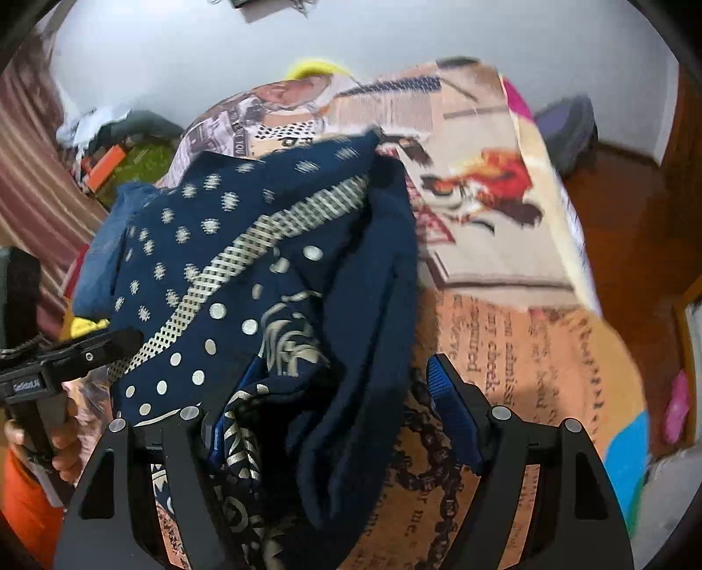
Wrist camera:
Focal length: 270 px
> From where this photo was taken, how far away is the spot at pixel column 440, row 504?
3.6 inches
> what is distance of the spot at pixel column 166, row 293 to the camera
5.0 inches
> I'd like the distance from the camera to the spot at pixel column 463, row 431.
2.6 inches
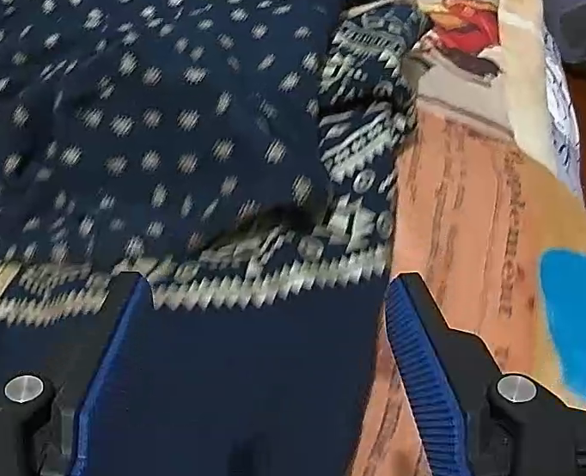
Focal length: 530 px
> From where this photo was taken, how far away is the spot at pixel column 76, row 173?
11.8 inches
> what is distance of the spot at pixel column 125, row 161 to the camera
11.6 inches
> I'd like the distance from the camera to the spot at pixel column 384, row 268.
10.2 inches
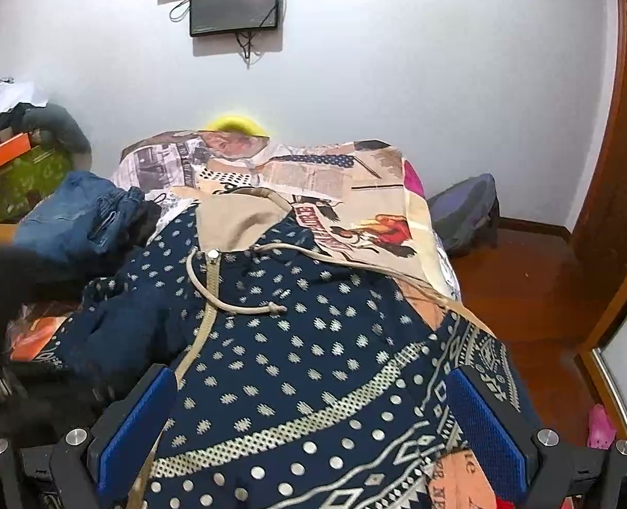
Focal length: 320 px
> From where this photo was taken, how far away is the spot at pixel column 479, row 262?
55.8 inches
> what is distance of the spot at pixel column 112, row 171 to the camera
59.1 inches
> I'd like the distance from the camera to the spot at pixel column 284, row 344.
10.9 inches
